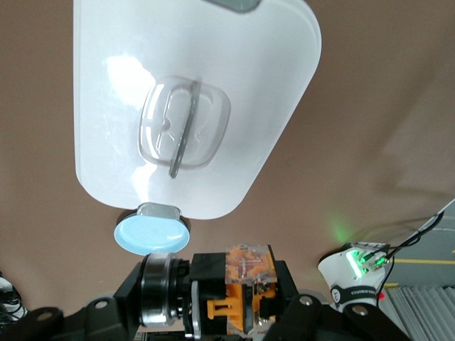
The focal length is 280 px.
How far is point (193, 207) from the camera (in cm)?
42.3
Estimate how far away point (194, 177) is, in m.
0.38
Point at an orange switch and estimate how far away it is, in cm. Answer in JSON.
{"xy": [245, 283], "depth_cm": 12.0}
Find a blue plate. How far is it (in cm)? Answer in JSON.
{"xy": [153, 232], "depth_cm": 71.0}
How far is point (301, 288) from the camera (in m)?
1.05
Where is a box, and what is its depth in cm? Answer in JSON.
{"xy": [192, 106], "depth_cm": 30.5}
